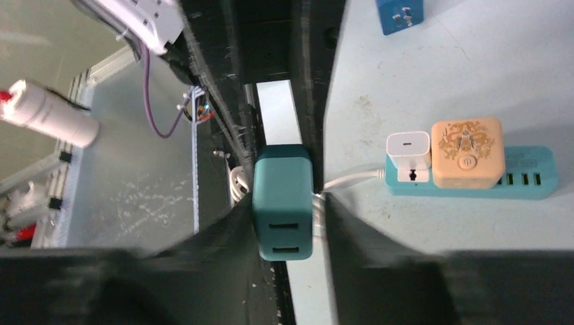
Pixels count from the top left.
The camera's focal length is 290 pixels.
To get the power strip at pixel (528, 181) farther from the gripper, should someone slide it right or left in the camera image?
Right
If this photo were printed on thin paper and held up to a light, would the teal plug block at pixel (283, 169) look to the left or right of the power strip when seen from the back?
Right
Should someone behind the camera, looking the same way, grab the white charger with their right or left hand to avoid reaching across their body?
Right
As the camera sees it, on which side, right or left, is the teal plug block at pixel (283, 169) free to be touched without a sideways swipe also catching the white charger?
Left
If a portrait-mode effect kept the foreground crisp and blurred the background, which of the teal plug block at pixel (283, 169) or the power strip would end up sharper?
The teal plug block
